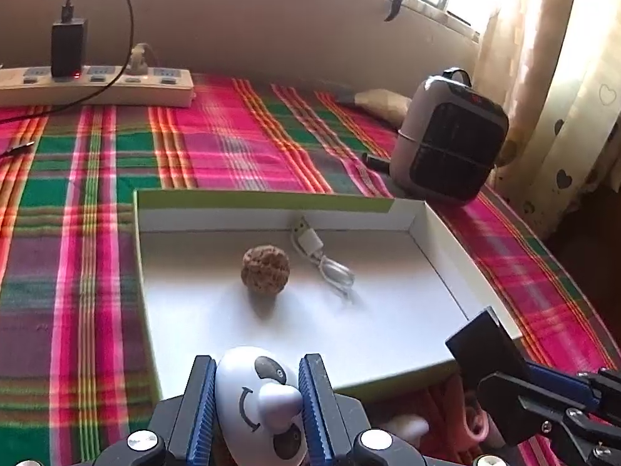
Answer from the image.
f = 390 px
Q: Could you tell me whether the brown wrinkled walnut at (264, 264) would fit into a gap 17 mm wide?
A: no
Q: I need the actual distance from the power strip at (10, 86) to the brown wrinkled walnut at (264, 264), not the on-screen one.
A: 360 mm
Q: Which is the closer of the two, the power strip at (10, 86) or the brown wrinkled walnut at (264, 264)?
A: the brown wrinkled walnut
